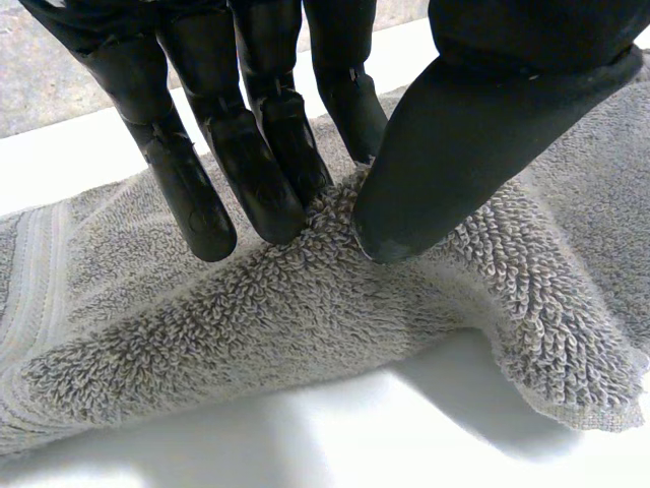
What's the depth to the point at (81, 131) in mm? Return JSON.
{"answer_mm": 537}

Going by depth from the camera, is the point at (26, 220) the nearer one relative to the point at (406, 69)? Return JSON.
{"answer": true}

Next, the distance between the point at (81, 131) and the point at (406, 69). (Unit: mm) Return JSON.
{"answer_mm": 461}

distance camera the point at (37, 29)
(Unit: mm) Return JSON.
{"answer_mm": 535}

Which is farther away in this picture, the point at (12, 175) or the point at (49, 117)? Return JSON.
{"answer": "point at (49, 117)"}

